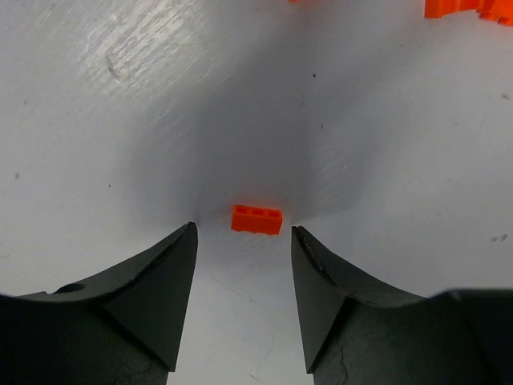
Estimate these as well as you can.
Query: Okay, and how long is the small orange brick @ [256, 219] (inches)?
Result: 1
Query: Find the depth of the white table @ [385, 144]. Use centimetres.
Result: 14
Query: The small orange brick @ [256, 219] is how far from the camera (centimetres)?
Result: 15
